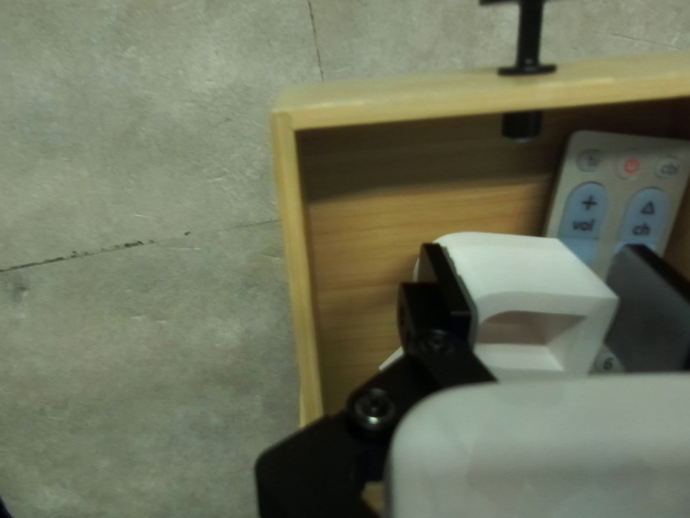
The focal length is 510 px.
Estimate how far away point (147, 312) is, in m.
0.33
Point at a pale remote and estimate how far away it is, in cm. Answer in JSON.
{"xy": [622, 180], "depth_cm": 18.6}
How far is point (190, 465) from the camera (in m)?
0.39
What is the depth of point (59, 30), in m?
0.25
